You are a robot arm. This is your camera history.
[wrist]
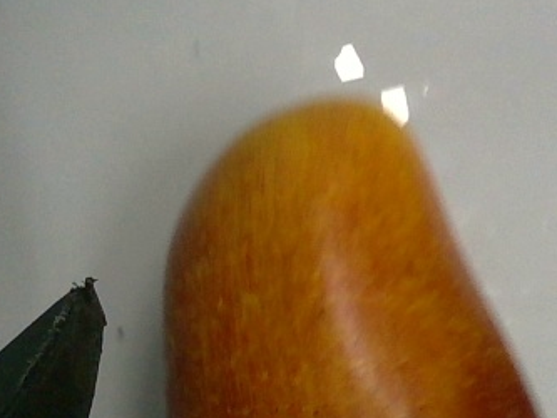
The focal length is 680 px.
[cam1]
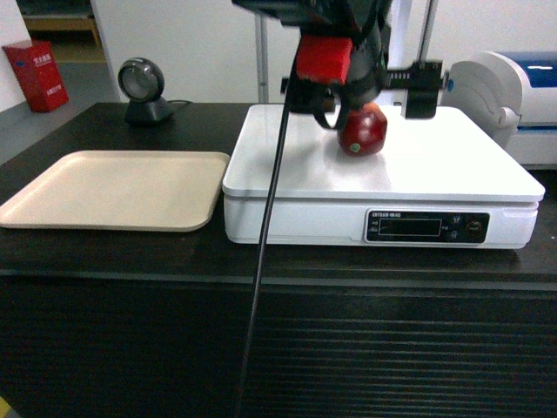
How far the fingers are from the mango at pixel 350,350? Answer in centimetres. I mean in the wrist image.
Distance from the claw tips to the mango at pixel 350,350 is estimated at 0.6 centimetres.
